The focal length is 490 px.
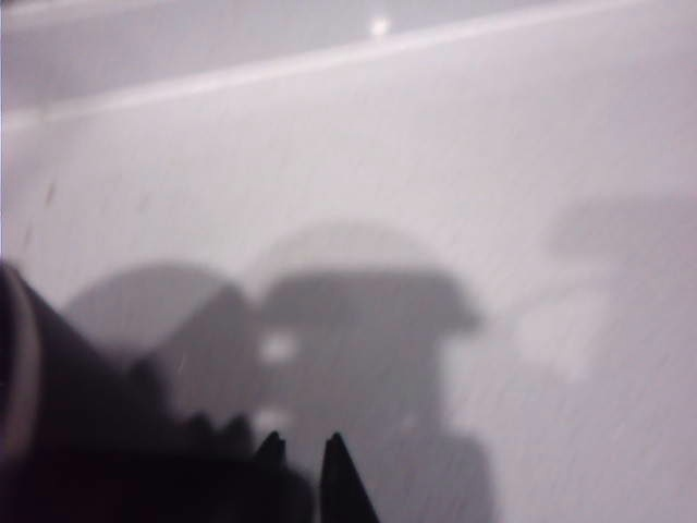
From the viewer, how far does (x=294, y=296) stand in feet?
0.633

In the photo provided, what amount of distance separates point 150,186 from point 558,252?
182mm

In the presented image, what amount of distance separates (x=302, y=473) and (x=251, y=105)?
7.39 inches

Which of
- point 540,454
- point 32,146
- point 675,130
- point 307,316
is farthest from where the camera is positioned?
point 32,146

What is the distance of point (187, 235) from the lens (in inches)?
8.44

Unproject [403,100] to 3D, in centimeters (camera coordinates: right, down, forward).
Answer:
(2.5, -8.2, 25.6)

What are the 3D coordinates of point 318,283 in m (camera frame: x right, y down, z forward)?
(-0.014, 0.009, 0.196)

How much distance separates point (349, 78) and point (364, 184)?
0.079 metres

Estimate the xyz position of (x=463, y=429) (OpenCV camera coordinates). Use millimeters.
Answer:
(35, 55, 160)

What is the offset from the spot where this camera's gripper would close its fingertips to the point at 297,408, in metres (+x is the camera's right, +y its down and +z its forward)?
(-0.010, 0.013, 0.072)

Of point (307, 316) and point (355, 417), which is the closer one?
point (355, 417)

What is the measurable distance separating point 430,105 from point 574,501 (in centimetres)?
18.6

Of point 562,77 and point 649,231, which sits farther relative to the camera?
point 562,77

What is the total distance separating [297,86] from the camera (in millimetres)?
270

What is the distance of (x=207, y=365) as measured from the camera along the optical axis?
17.9 centimetres

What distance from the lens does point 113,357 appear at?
0.183 meters

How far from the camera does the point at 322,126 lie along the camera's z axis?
24.9cm

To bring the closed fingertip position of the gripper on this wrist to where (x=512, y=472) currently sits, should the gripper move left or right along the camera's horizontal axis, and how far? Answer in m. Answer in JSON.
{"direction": "right", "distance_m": 0.057}

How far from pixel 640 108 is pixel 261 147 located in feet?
0.608

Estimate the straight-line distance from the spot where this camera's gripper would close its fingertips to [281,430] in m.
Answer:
0.072

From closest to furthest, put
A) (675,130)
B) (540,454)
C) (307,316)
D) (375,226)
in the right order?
(540,454), (307,316), (375,226), (675,130)

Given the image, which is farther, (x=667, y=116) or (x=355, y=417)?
(x=667, y=116)

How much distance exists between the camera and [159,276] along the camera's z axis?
203 millimetres

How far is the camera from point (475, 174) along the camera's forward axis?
0.733 ft

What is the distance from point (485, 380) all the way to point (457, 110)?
0.142 m

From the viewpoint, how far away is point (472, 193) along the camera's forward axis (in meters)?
0.217

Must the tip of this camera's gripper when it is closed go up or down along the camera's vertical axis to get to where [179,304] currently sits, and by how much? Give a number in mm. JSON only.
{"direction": "up", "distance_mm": 20}
